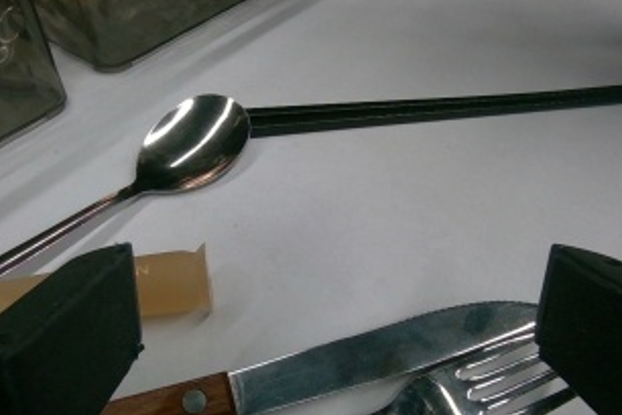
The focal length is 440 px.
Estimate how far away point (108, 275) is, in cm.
7.7
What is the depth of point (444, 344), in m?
0.131
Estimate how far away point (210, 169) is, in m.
0.169
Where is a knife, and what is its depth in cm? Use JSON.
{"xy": [356, 367], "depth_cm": 12.5}
